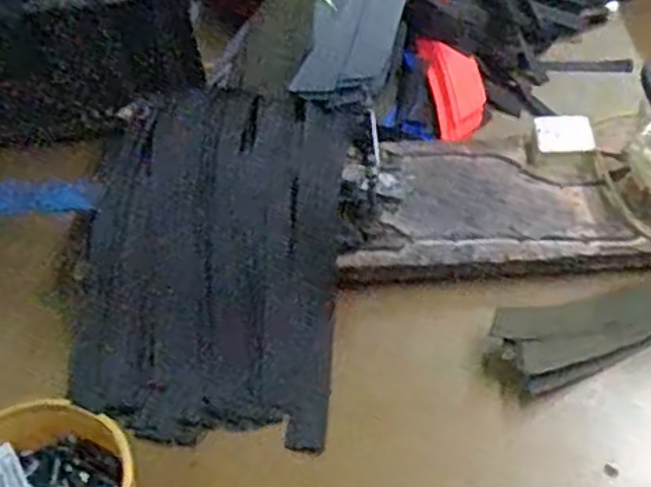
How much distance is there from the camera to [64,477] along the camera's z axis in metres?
0.50

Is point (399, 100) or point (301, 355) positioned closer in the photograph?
point (301, 355)

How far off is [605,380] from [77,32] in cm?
52.8

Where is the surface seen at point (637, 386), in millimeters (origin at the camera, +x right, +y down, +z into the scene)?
(209, 95, 519)

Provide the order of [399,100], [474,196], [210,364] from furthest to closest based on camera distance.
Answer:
[399,100] → [474,196] → [210,364]

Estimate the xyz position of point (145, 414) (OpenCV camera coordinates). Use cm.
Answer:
(-11.8, 11.2, 53.4)

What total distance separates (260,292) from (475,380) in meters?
0.16

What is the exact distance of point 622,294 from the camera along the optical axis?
0.56 m

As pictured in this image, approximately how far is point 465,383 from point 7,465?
0.30 meters

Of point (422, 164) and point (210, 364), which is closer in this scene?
point (210, 364)

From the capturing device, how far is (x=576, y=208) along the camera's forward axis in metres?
0.61

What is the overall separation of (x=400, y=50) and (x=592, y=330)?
33.7 cm

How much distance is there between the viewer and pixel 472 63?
71.4 centimetres

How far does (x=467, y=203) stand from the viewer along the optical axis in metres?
0.62

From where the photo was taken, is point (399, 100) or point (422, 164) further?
point (399, 100)

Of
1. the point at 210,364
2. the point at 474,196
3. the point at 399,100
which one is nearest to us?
the point at 210,364

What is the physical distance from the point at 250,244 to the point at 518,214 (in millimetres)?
210

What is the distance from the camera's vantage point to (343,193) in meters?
0.59

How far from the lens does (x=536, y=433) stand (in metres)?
0.51

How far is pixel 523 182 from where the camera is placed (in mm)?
637

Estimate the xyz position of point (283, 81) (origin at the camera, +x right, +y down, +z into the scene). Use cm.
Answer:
(-3.6, -14.8, 70.8)

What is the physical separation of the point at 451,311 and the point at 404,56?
28.9 centimetres

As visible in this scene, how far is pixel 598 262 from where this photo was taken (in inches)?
22.57
